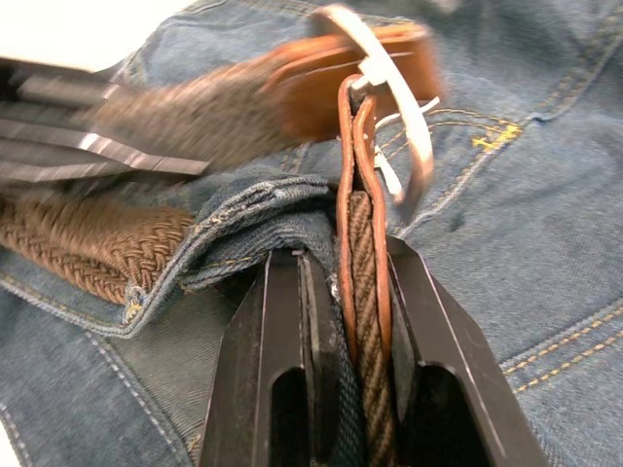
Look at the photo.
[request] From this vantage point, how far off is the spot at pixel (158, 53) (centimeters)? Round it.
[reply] 26 centimeters or so.
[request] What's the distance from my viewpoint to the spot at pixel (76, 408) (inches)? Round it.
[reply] Close to 5 inches.
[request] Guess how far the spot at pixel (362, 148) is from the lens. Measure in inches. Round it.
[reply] Estimated at 3 inches.
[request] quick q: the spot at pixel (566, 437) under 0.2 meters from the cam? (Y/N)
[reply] Y
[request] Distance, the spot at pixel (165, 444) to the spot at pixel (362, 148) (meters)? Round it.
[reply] Estimated: 0.11 meters.
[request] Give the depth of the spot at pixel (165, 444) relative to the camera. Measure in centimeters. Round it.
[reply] 12 centimeters from the camera.
